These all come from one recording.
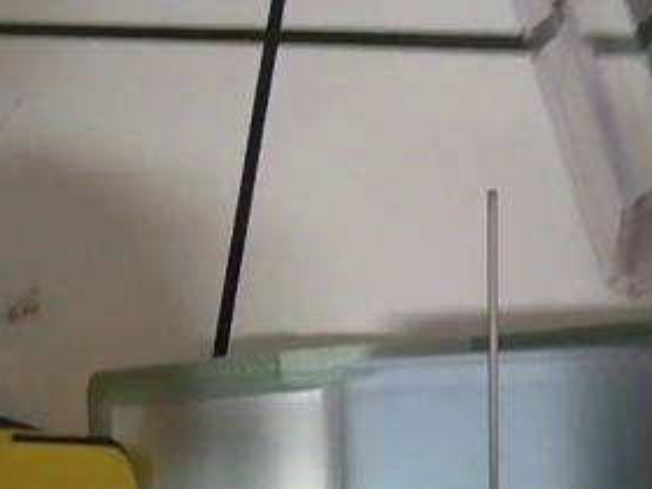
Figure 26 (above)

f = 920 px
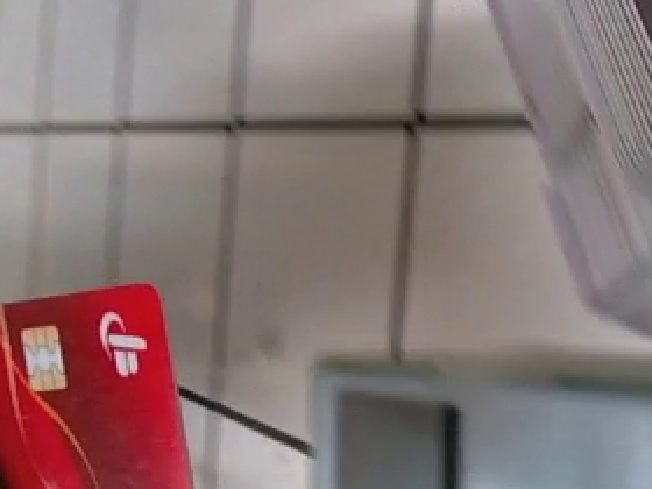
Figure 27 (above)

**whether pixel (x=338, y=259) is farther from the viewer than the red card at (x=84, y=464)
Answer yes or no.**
Yes

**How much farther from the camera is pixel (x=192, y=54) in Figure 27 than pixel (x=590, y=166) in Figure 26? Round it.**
20 centimetres

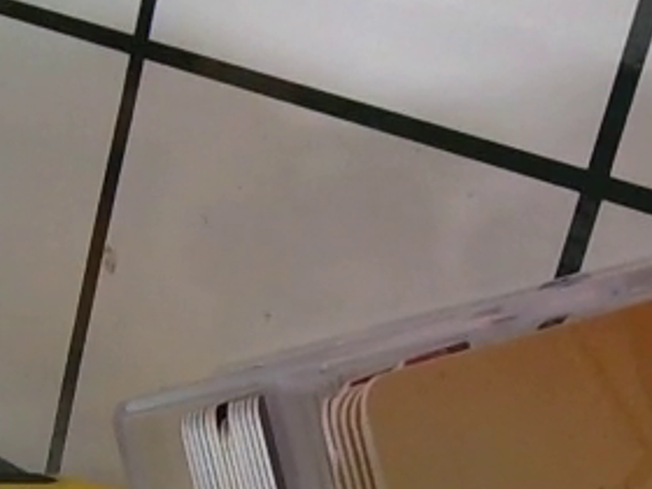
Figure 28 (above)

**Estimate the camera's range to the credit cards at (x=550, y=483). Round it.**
9 centimetres

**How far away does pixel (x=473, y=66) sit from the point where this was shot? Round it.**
16 centimetres

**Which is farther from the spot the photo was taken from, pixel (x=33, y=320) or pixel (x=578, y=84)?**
Pixel (x=33, y=320)

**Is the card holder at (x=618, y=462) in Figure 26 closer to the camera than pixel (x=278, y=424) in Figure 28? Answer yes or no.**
No

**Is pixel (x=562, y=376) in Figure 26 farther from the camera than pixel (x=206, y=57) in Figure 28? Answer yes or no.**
No

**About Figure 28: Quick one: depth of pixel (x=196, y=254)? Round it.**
19 centimetres

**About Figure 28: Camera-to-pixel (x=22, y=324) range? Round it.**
22 centimetres

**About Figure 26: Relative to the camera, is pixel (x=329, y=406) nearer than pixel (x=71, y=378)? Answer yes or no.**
Yes

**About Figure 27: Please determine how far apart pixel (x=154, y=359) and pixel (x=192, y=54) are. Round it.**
23 centimetres

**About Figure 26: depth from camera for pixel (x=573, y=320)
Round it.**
16 centimetres

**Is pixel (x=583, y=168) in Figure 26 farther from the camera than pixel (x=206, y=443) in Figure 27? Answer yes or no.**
No

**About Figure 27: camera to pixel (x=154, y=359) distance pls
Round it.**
15 centimetres

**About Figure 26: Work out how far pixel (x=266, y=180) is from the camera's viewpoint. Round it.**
20 centimetres

